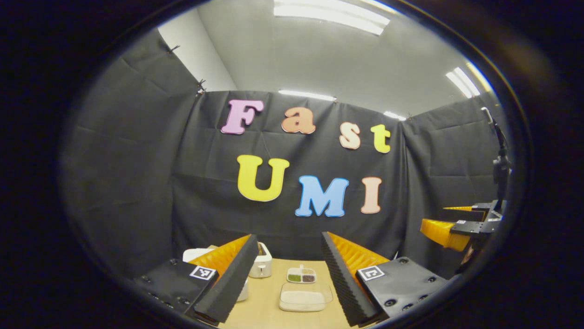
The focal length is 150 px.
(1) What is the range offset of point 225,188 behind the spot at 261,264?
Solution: 361 mm.
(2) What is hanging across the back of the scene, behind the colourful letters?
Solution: It is a black cloth backdrop.
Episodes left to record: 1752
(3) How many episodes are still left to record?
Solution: 1752 episodes
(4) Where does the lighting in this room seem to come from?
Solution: Bright ceiling lights
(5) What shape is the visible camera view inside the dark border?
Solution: Roughly oval
